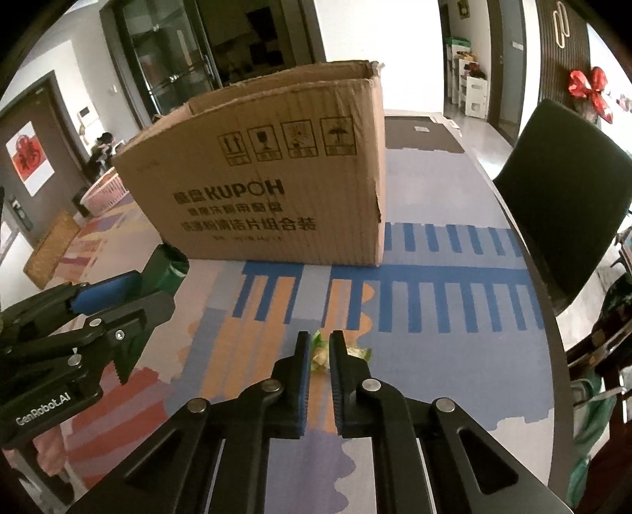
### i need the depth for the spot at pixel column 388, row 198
0.262 m

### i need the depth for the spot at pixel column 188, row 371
0.174 m

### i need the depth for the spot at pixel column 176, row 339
0.195 m

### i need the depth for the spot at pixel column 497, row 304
0.162 m

